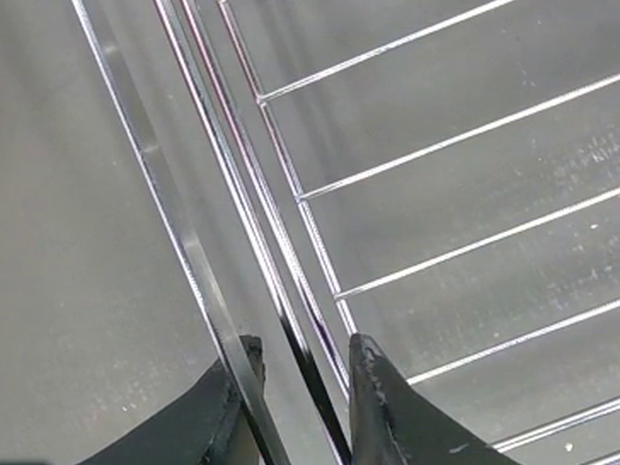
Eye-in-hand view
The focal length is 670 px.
If you measured from the camera, would pixel (275, 361) or pixel (155, 431) be closer? Answer: Looking at pixel (275, 361) and pixel (155, 431), the camera sits closer to pixel (155, 431).
Pixel (196, 227) is how far from the camera (centimetres)? Answer: The distance between the lens and pixel (196, 227) is 21.4 cm.
Give me the depth of pixel (326, 298). (in centimetres) Answer: Pixel (326, 298) sits 21.5 cm from the camera.
Camera-to-pixel (394, 92) range (centimetres)? Answer: The scene depth at pixel (394, 92) is 21.1 cm.
how far apart pixel (97, 109) and pixel (326, 298)
(in centimetres) Answer: The segment joining pixel (97, 109) and pixel (326, 298) has a length of 9.4 cm.
Pixel (97, 109) is how far from the camera (centimetres)? Answer: Pixel (97, 109) lies at roughly 21.2 cm from the camera.
How much is the distance from pixel (477, 179) to pixel (155, 431) (centimetres)? Answer: Straight-line distance, pixel (477, 179) to pixel (155, 431): 15.0 cm.
What's the range from the camera to pixel (477, 179) (centimetres)? Answer: The distance between the camera and pixel (477, 179) comes out to 21.2 cm.
